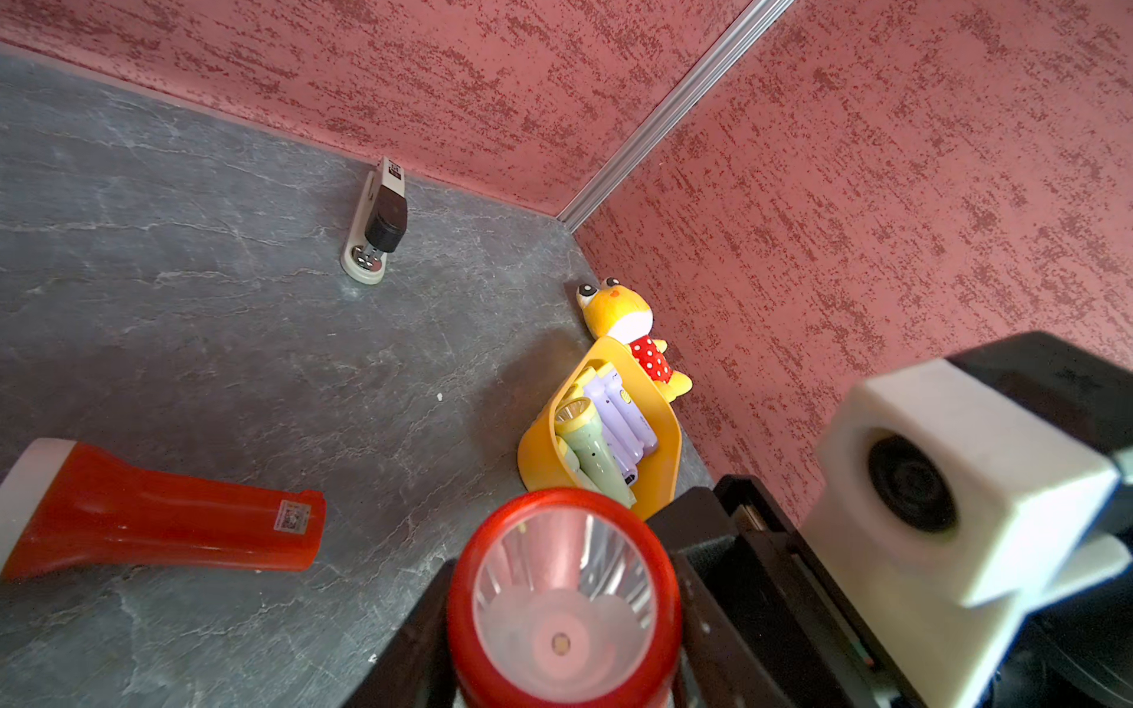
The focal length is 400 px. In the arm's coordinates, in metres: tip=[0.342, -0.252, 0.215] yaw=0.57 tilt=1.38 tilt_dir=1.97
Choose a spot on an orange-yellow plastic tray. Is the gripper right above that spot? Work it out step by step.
Orange-yellow plastic tray: at (544, 470)
Spot straight below the gripper: (562, 576)
Offset right in the picture ~ 0.122 m (measured parallel to the ground, though from here the point appears left of the landing spot)
Offset up in the picture ~ 0.156 m
Picture right, in the arm's axes = (cos(yaw), sin(yaw)) = (cos(0.57), sin(0.57)) = (0.842, 0.540)
Picture up, in the arm's axes = (-sin(yaw), cos(yaw)) = (-0.540, 0.842)
Move = offset right * picture right + offset up * picture up = 0.122 * (0.842, 0.540) + 0.156 * (-0.540, 0.842) = (0.018, 0.197) m
Target = tip + move = (0.342, -0.252) + (0.018, 0.197) = (0.360, -0.055) m
Distance to move = sqrt(0.018**2 + 0.197**2) = 0.198 m
Lined up (within 0.02 m)? 0.198 >= 0.02, so no
